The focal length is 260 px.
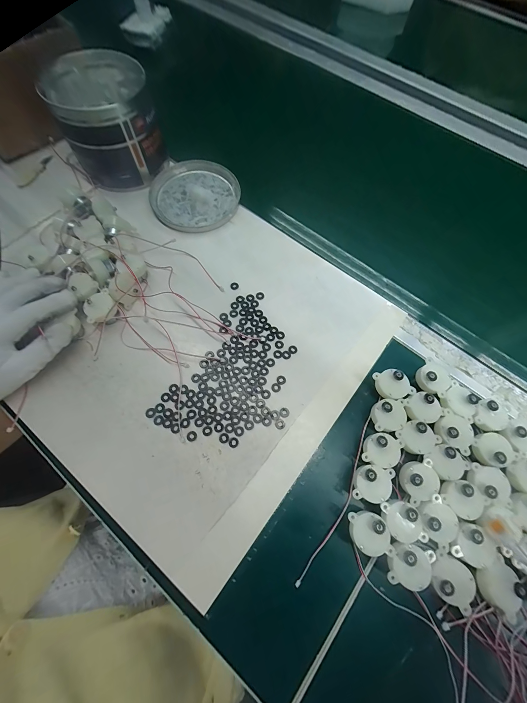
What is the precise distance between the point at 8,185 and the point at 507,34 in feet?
3.889

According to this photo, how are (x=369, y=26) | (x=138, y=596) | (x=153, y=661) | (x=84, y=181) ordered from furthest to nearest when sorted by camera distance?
1. (x=369, y=26)
2. (x=84, y=181)
3. (x=138, y=596)
4. (x=153, y=661)

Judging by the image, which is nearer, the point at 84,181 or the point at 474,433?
the point at 474,433

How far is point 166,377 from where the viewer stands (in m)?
0.297

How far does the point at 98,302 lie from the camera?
29.9 cm

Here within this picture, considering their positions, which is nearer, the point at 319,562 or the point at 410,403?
the point at 319,562

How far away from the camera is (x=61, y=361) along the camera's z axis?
0.979ft

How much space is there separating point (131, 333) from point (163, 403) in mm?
95

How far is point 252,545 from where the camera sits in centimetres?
24.5

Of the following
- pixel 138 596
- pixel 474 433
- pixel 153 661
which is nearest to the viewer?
pixel 153 661

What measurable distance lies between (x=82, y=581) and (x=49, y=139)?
56.1cm

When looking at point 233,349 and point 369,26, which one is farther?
point 369,26

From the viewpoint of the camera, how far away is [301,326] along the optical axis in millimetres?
324

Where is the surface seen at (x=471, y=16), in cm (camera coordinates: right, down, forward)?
(53.5, -86.1, 67.6)

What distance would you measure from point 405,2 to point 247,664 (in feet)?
4.173

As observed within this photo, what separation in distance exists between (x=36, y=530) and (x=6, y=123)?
0.518 m

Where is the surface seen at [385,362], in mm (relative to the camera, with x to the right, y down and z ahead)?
(147, 13, 316)

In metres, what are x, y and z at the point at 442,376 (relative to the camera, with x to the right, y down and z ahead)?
(0.194, 0.027, 0.285)

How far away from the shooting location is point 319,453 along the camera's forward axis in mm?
275

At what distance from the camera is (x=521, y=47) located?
0.688 m

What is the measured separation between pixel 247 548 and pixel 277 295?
274 millimetres

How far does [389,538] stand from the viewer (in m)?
0.229

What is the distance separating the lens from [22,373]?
0.263 meters
